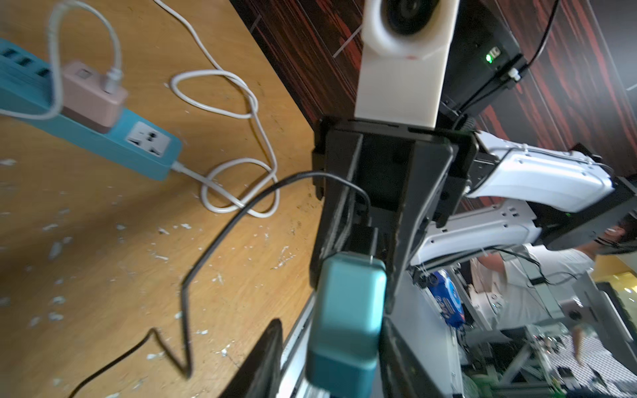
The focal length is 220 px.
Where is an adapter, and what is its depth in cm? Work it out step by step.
Pixel: (347, 320)
Edges: (311, 321), (380, 329)
Size in pixels = √((380 − 311)² + (329 − 321)²) = 69 px
Real size ≈ 2.5 cm
Depth = focal length × real size / size in pixels = 220 × 2.5 / 69 = 8.0 cm
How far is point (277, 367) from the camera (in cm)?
9.2
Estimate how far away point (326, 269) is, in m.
0.086
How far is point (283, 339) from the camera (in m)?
0.313
